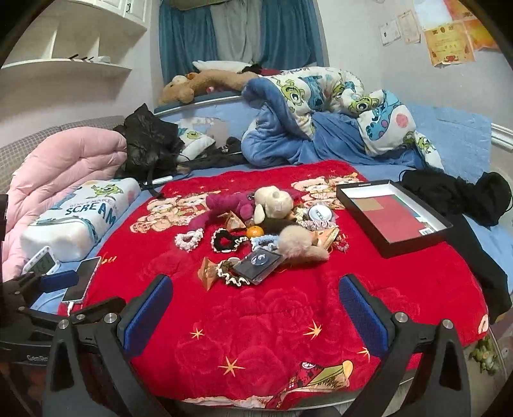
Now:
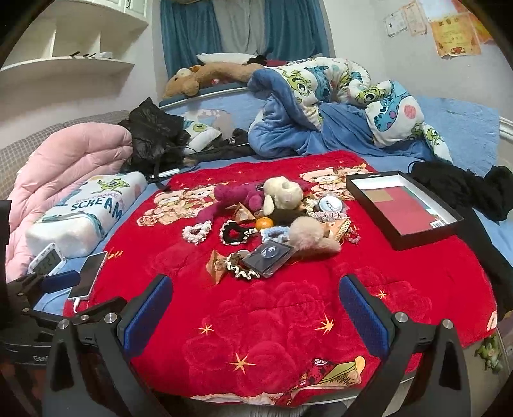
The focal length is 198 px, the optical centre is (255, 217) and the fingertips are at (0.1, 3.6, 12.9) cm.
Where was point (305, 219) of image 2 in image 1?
[294, 228]
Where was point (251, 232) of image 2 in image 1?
[242, 240]
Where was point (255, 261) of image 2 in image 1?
[245, 269]
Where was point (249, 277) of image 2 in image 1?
[239, 284]
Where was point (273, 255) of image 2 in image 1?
[262, 262]
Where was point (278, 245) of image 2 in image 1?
[267, 253]
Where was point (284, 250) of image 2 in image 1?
[273, 257]
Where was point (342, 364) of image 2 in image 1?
[329, 367]
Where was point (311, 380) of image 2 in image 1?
[299, 383]
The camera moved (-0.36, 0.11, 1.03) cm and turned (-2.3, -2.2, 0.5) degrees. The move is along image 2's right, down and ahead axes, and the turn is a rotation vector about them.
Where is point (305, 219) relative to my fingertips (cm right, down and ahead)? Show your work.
In image 1: (294, 228)
Lens distortion: small
Corrected for the turn = (294, 228) rotated by (2.3, 2.2, -0.5) degrees = (302, 220)
Parallax in x = 302 - 305 = -3 px, too small to triangulate
Depth by eye ≈ 31.3 cm
Right of the camera ≈ 8.1 cm
Down from the camera ≈ 0.3 cm
From the fingertips = (right, down, depth) - fingertips = (8.1, 0.3, 31.3) - (0.1, 3.6, 12.9) = (8.0, -3.3, 18.4) cm
If I closed now, would that point be between the fingertips? no
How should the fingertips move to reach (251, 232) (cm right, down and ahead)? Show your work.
In image 1: (242, 240)
Lens distortion: small
Corrected for the turn = (242, 240) rotated by (2.3, 2.2, -0.5) degrees = (250, 232)
Parallax in x = 250 - 251 = -1 px, too small to triangulate
Depth by eye ≈ 38.3 cm
Right of the camera = (x - centre x) × depth / focal length = (251 - 255) × 38.3 / 198 = -0.8 cm
Down from the camera = (y - centre y) × depth / focal length = (232 - 217) × 38.3 / 198 = 2.9 cm
From the fingertips = (right, down, depth) - fingertips = (-0.8, 2.9, 38.3) - (0.1, 3.6, 12.9) = (-0.9, -0.7, 25.4) cm
If I closed now, would that point be between the fingertips? no
